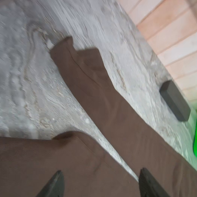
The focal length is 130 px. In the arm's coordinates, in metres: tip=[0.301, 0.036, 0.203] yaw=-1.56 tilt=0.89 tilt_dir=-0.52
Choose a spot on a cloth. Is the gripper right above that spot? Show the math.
Cloth: at (2, 173)
Going straight down, the gripper lands at: (51, 156)
Error right in the image ≈ -0.067 m
Error up in the image ≈ -0.020 m
Image right, in the arm's axes = (cos(yaw), sin(yaw)) = (cos(-1.56), sin(-1.56)) = (0.011, -1.000)
Image up, in the arm's axes = (-sin(yaw), cos(yaw)) = (1.000, 0.011)
Move = error right × image right + error up × image up = -0.067 × (0.011, -1.000) + (-0.020) × (1.000, 0.011) = (-0.021, 0.067) m
Goal = tip + move = (0.301, 0.036) + (-0.021, 0.067) = (0.280, 0.103) m
Length of the move = √((-0.021)² + 0.067²) = 0.070 m
Lined up (within 0.02 m)? 0.070 ≥ 0.02, so no
